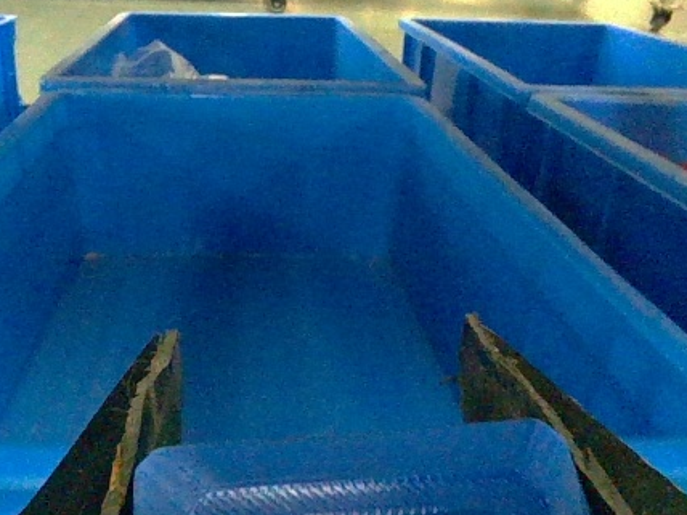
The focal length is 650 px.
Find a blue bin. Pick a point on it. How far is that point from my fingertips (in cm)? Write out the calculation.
Where the fingertips would meet: at (315, 360), depth: about 10.0 cm
Blue bin: at (490, 498), depth: about 6.8 cm
Ahead = object depth - fingertip depth = 6.8 - 10.0 = -3.2 cm
Right of the fingertips: about 1.6 cm
Down from the fingertips: about 0.7 cm
Distance = sqrt(ahead^2 + right^2 + down^2) = sqrt((-3.2)^2 + 1.6^2 + 0.7^2) = 3.6 cm
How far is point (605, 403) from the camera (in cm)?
25.3
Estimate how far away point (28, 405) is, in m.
0.421
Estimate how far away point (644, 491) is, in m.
0.065
